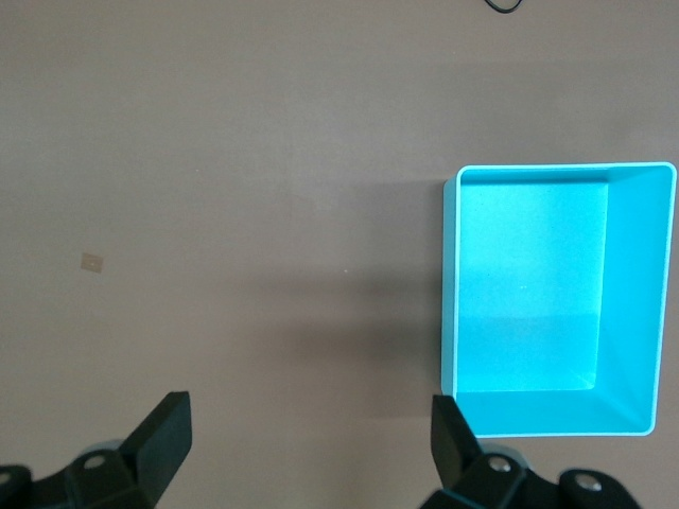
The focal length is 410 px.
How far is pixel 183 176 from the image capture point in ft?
1.833

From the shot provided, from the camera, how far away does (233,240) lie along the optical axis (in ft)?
1.863

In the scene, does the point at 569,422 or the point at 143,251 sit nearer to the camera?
the point at 569,422

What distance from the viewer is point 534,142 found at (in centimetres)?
54.6

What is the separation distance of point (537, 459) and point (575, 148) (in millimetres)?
448

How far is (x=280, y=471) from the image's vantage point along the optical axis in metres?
0.608

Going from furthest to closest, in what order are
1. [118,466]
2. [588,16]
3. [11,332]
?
[11,332]
[588,16]
[118,466]

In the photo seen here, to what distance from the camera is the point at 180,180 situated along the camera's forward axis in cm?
55.9

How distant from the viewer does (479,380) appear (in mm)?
585

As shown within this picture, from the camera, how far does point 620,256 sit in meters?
0.529

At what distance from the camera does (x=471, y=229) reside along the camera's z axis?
0.558 m

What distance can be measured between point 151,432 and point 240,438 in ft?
1.759

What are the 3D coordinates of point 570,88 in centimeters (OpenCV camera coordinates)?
(30.1, -22.2, 53.8)

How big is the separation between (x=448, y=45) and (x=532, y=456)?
59.2cm

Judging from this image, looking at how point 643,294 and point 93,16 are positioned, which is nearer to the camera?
point 643,294

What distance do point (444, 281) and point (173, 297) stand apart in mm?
378

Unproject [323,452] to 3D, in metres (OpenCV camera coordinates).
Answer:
(-0.028, 0.290, 0.603)
